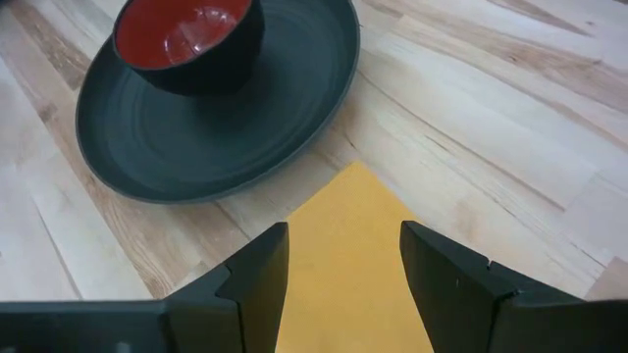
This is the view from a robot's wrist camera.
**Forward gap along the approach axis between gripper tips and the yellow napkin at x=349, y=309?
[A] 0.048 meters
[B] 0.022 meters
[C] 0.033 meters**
A

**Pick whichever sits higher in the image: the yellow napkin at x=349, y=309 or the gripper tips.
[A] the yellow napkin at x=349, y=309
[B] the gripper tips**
B

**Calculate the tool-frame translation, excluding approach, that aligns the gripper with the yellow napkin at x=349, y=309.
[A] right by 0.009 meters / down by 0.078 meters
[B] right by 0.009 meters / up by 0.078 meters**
A

